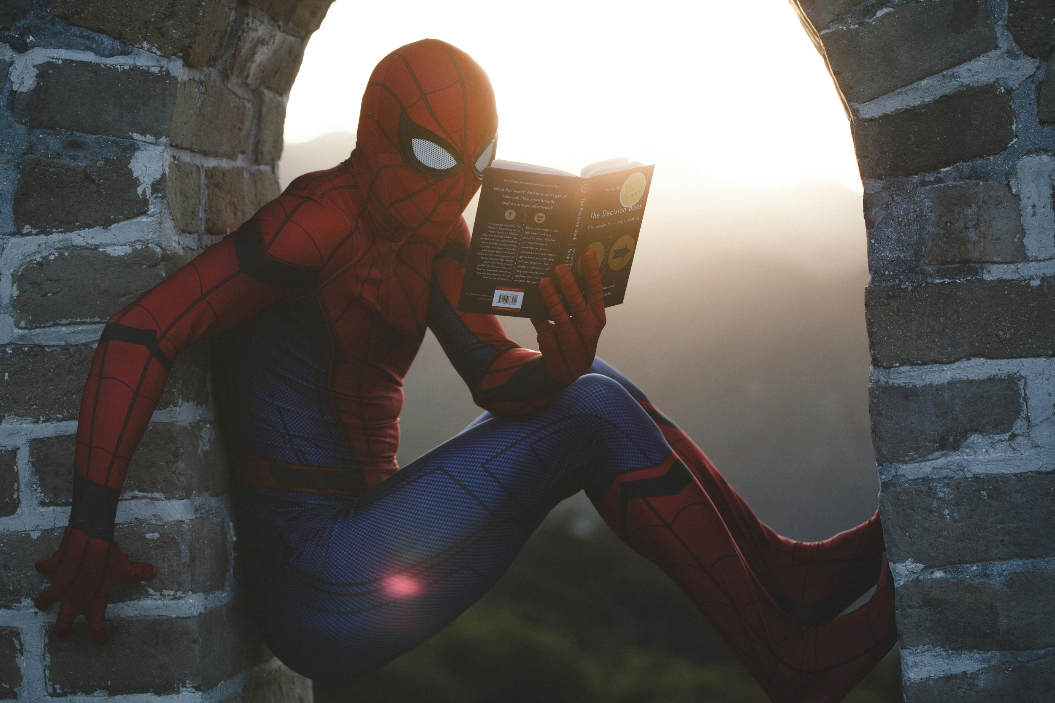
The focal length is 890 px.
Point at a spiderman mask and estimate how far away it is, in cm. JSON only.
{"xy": [424, 138], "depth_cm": 112.7}
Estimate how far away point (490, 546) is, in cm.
116.6
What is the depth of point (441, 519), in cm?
114.6
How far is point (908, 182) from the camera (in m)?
1.06
